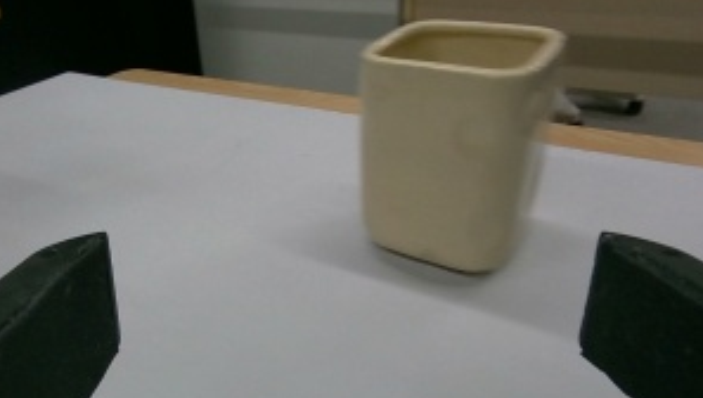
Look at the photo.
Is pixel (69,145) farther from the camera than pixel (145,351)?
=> Yes.
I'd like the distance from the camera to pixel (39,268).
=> 3 inches.
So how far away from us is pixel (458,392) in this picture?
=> 8 inches.
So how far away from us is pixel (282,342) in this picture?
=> 9 inches.
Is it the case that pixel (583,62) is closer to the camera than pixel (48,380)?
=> No.
